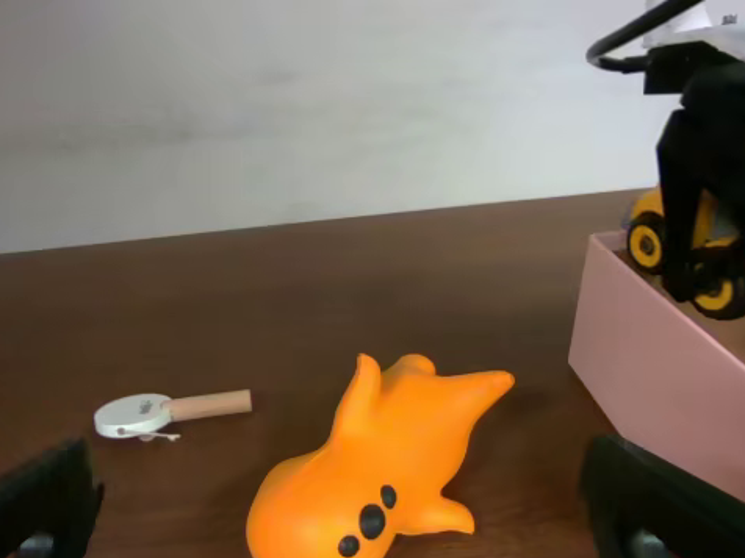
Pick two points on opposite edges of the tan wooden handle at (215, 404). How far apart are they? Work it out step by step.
Real size ≈ 5.3 cm
Endpoints: (170, 411), (251, 400)
Apparent size = √((251 − 170)² + (411 − 400)²) = 82 px
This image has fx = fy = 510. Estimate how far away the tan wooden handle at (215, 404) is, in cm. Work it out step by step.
Depth = focal length × real size ÷ apparent size = 510 × 5.3 ÷ 82 = 33.0 cm
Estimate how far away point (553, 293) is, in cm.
43.9
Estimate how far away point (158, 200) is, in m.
0.601
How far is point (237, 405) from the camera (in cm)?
34.1
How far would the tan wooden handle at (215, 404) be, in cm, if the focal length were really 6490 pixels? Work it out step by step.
Depth = focal length × real size ÷ apparent size = 6490 × 5.3 ÷ 82 = 419.5 cm
